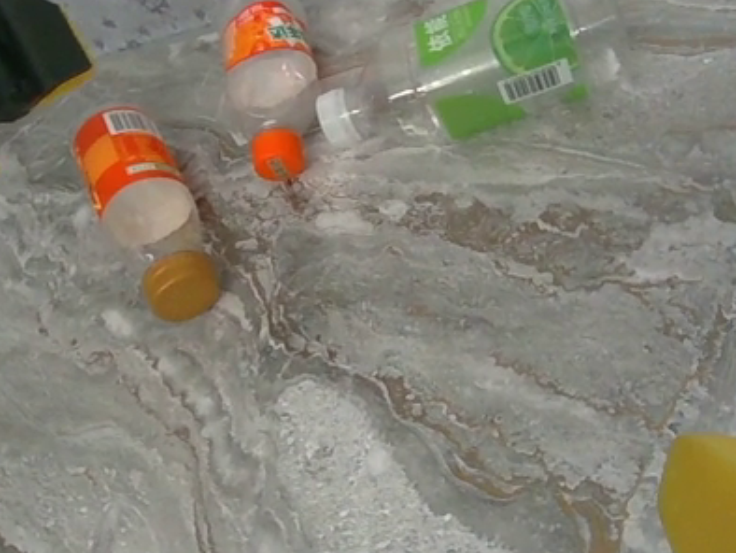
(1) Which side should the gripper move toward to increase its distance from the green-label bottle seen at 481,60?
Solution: left
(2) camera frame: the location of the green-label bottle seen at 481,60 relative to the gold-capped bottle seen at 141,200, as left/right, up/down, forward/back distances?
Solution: right: 7.2 inches, up: 2.7 inches and back: 3.2 inches
